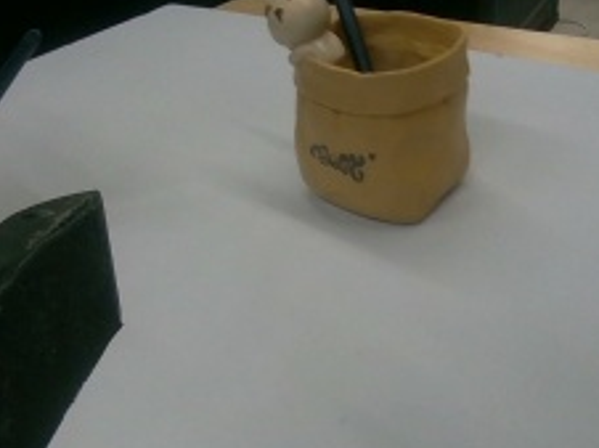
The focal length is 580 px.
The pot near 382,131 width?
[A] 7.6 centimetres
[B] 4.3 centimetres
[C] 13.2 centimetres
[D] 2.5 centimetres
[A]
